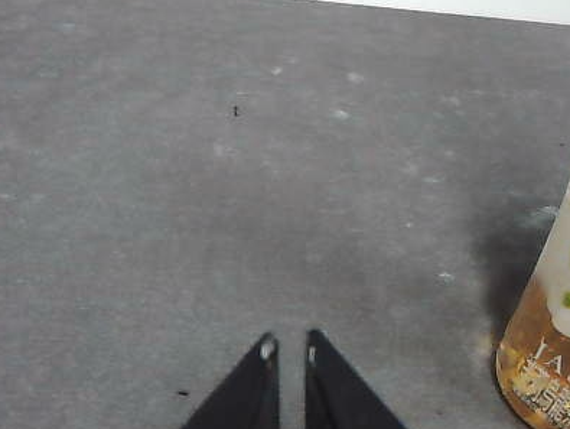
Query: please estimate depth for the surface at (482, 133)
Answer in cm. Tell me briefly.
Result: 47.1 centimetres.
Query: The surface at (313, 406) and the surface at (533, 325): which one is nearer to the camera? Answer in a sentence.
Result: The surface at (313, 406) is nearer the lens.
Query: What distance separates the surface at (482, 133) from the surface at (313, 406) in cm? Tell me briefly.
Result: Just about 40.1 centimetres.
Query: depth from camera for the surface at (51, 386)
Answer in cm. Answer in a sentence.
Result: It's 25.6 centimetres away.
Query: What's the camera depth reading for the surface at (336, 81) in cm? Tell me briefly.
Result: Around 52.1 centimetres.
